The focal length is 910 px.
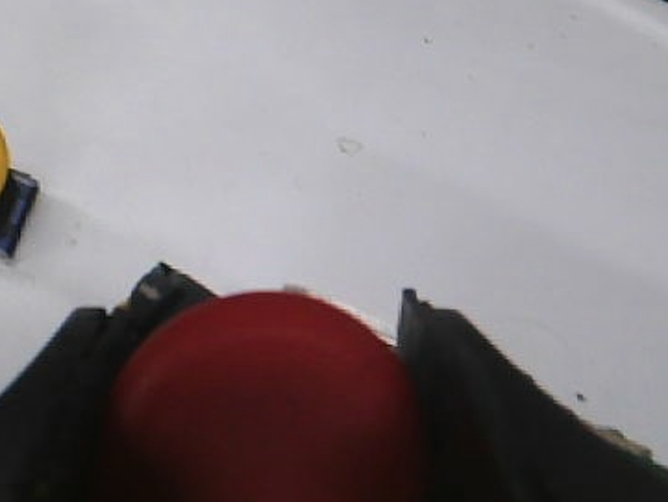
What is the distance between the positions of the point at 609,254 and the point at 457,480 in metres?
0.272

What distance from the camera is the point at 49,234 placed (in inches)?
12.32

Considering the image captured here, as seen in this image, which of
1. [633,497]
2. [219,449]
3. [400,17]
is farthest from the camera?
[400,17]

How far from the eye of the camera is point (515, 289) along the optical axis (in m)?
0.347

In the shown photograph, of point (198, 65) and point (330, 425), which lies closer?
point (330, 425)

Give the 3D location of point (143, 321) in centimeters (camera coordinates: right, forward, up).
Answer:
(-2.8, 13.3, -1.0)

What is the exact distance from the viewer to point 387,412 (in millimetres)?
108

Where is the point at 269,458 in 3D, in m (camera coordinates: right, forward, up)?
(-0.007, 0.104, -0.023)

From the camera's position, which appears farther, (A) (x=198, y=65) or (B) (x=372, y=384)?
(A) (x=198, y=65)

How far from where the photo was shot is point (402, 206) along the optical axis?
34.3 centimetres

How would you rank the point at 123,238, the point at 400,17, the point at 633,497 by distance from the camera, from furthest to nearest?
the point at 400,17, the point at 123,238, the point at 633,497

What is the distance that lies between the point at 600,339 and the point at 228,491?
0.887 ft

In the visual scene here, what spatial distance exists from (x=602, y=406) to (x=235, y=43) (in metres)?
0.189

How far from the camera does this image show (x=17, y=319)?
30.6 cm

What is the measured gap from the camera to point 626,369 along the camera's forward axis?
350 mm

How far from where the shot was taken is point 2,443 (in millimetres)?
84

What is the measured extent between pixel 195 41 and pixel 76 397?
0.260 meters

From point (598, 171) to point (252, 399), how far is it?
0.934 ft

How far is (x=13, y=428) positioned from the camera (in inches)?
3.44

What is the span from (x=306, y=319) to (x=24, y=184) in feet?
0.678

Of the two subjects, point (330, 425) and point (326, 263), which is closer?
point (330, 425)

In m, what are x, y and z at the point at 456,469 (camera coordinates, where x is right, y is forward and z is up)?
(0.013, 0.103, -0.023)

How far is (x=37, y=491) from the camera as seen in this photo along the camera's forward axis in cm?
8.0
